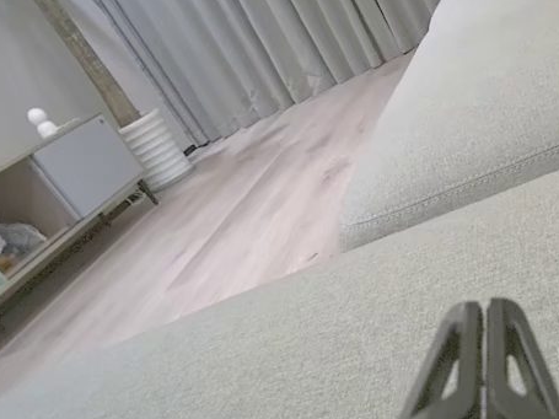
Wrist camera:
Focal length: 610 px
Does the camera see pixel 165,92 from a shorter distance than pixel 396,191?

no

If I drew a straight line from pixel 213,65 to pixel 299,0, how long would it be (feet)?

2.3 feet

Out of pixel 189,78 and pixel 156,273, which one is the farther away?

pixel 189,78

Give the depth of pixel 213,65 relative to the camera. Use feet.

13.6 feet

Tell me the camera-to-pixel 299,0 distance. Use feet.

12.5 feet

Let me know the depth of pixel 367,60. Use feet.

12.5 feet

